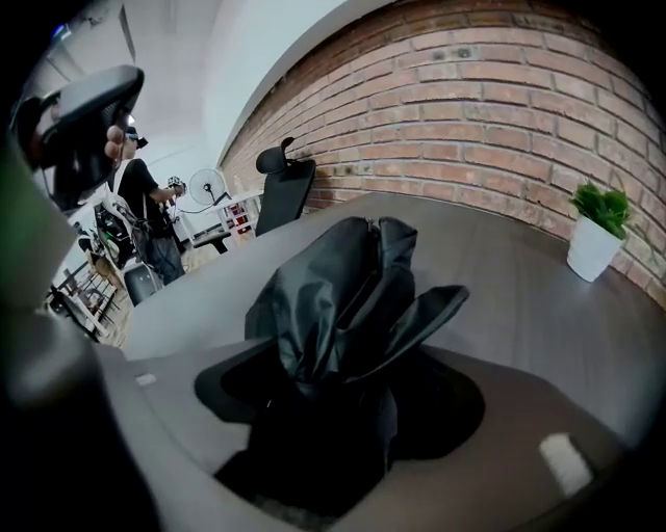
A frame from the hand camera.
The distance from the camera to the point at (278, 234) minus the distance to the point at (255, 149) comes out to -80.4 cm.
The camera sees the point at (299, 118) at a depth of 63.7 cm.
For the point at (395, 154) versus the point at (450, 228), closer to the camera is the point at (450, 228).
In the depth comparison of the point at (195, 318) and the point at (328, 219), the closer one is the point at (195, 318).
